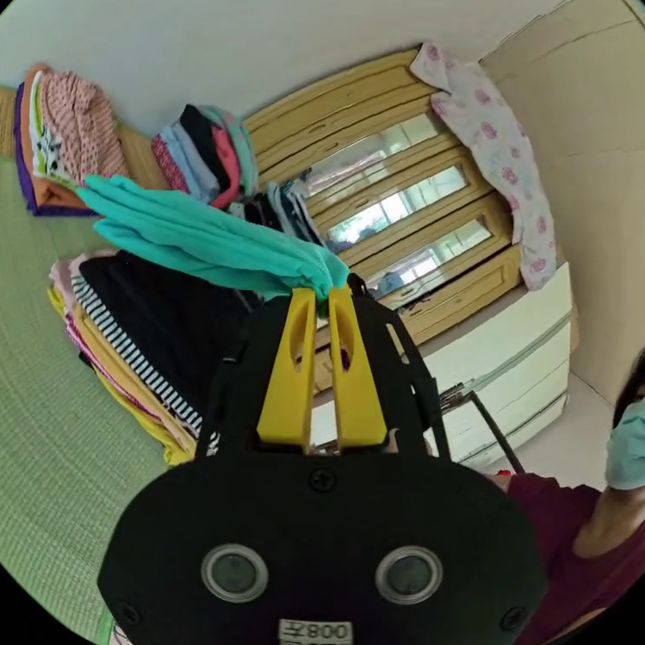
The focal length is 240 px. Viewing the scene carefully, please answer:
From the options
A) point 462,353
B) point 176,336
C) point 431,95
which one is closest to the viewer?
point 176,336

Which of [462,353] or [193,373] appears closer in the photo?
[193,373]

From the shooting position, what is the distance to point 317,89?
1.578 m

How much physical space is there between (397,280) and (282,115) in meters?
1.893

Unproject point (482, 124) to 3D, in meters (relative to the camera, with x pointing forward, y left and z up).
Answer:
(1.558, -1.607, 1.899)

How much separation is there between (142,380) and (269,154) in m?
2.136

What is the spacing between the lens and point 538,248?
1.993 m

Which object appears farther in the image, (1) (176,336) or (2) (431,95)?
(2) (431,95)

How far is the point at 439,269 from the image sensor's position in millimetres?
2163

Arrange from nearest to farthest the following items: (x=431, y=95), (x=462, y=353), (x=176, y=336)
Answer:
(x=176, y=336) → (x=431, y=95) → (x=462, y=353)

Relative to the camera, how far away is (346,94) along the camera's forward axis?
1.598 m

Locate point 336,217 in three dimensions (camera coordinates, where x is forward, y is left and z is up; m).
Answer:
(2.038, -0.125, 0.936)

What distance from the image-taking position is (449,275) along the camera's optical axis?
2166 mm

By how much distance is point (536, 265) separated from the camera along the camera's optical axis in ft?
6.923

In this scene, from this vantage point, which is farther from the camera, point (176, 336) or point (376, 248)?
point (376, 248)

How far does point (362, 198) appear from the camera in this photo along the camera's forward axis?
1982mm

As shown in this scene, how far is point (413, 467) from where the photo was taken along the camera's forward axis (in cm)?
5.3

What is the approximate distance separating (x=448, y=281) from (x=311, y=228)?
1.570 metres

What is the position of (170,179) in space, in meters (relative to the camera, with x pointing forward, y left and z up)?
(1.066, 0.872, 0.791)

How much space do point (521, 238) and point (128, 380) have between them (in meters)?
3.156

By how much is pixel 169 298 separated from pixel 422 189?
2276mm

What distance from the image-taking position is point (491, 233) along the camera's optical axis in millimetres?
2049

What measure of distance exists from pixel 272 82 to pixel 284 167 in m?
0.795
